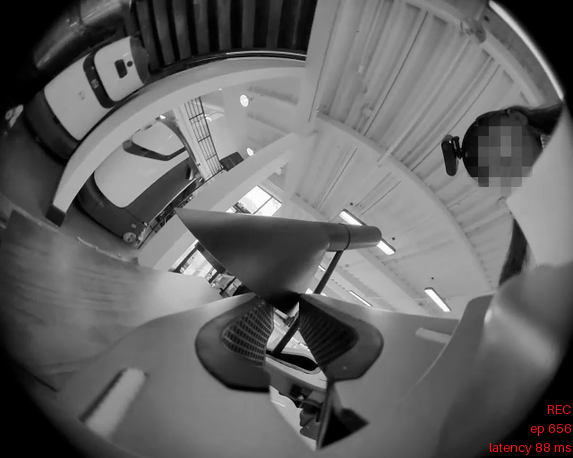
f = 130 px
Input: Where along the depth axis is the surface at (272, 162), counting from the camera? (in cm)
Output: Its depth is about 143 centimeters.
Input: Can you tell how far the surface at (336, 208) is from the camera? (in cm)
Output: Roughly 265 centimeters from the viewpoint.
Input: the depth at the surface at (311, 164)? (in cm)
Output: 229 centimeters, roughly.
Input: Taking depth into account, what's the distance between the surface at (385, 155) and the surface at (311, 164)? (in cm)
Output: About 133 centimeters apart.
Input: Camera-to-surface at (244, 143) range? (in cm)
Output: Roughly 685 centimeters.
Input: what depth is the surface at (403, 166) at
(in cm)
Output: Approximately 124 centimeters.
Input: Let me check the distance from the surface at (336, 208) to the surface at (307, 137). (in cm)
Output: About 151 centimeters apart.
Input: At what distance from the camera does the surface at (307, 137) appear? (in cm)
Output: Depth: 166 centimeters.
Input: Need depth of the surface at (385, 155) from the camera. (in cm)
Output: Somewhere near 117 centimeters.
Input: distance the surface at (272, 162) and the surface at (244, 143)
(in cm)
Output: About 716 centimeters apart.
